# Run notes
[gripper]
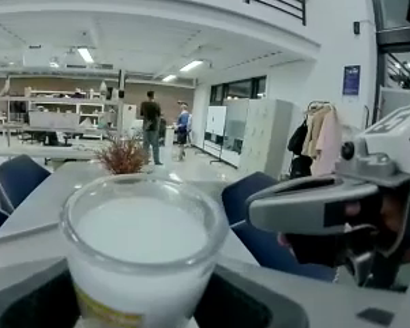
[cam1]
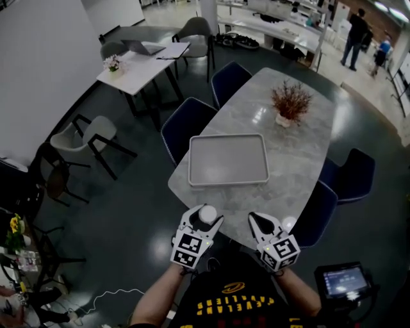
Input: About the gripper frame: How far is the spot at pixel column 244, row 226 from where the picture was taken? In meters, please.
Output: about 0.71 meters
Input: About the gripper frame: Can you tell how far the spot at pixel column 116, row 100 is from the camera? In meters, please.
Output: about 2.48 meters
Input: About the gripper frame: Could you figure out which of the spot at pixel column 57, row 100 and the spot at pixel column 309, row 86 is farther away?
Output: the spot at pixel column 309, row 86
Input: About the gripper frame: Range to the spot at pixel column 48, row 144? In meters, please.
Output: about 3.32 meters
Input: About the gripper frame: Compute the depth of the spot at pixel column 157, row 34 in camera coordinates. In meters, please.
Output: about 3.47 meters
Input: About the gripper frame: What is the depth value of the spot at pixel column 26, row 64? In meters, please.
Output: about 1.80 meters
